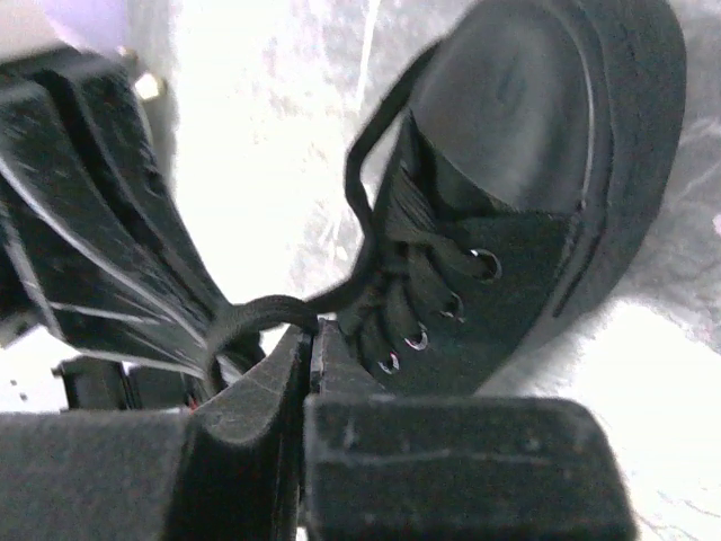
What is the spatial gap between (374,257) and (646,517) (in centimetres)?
11.8

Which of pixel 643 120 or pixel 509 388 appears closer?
pixel 643 120

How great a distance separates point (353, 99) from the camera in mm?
242

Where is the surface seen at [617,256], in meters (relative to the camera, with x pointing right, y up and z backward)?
(0.069, 0.004, -0.134)

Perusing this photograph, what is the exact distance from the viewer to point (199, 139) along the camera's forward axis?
43.1 centimetres

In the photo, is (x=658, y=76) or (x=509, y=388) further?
(x=509, y=388)

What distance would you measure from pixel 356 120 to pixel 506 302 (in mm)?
140

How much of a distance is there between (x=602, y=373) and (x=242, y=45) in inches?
11.83

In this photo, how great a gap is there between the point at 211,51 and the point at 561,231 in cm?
34.6

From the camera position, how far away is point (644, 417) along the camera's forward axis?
15.1 cm

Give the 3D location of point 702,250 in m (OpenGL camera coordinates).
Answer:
(0.090, 0.005, -0.132)

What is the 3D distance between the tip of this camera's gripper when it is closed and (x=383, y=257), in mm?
35

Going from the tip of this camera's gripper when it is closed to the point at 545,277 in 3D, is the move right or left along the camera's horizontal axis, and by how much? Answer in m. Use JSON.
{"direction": "right", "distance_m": 0.062}

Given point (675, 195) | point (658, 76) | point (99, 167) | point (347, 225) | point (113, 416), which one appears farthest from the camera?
point (347, 225)

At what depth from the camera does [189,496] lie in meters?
0.036

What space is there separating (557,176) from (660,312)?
5.6 cm

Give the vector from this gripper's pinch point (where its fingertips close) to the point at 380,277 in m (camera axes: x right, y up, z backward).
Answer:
(0.019, 0.015, -0.018)

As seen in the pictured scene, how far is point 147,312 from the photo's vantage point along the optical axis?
0.172 m

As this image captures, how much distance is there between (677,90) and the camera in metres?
0.114

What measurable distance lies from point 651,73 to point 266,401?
0.350 feet

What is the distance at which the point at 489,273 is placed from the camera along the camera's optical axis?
135 mm

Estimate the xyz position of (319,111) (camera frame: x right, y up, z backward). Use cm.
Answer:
(-2.3, 8.8, -26.8)

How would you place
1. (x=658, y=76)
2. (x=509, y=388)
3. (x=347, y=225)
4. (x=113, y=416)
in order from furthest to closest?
1. (x=347, y=225)
2. (x=509, y=388)
3. (x=658, y=76)
4. (x=113, y=416)

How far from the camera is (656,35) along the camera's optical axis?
109mm

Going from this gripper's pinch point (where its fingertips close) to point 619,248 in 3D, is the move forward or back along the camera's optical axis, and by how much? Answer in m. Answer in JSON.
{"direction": "back", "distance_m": 0.018}

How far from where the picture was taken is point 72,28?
555mm

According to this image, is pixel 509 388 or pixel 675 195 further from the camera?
pixel 509 388
